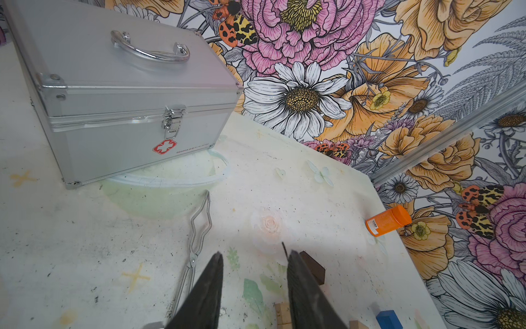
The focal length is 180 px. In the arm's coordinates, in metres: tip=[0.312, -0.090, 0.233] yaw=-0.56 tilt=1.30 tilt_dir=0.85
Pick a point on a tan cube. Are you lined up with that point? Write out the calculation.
Tan cube: at (282, 307)
Going straight down, the gripper lands at: (164, 320)
Offset right in the picture ≈ 0.170 m
Offset up in the picture ≈ 0.020 m
Picture right, in the arm's axes = (cos(yaw), sin(yaw)) = (cos(-0.56), sin(-0.56)) = (0.847, -0.531)
Picture up, in the arm's axes = (-sin(yaw), cos(yaw)) = (0.531, 0.847)
Move = offset right · picture right + offset up · picture up = 0.170 · (0.847, -0.531) + 0.020 · (0.531, 0.847) = (0.155, -0.073) m
New position = tip + move = (0.312, -0.090) + (0.155, -0.073) = (0.467, -0.163) m
Length of the move = √(0.155² + (-0.073)²) = 0.171 m
Lined up (within 0.02 m)? 0.171 ≥ 0.02, so no
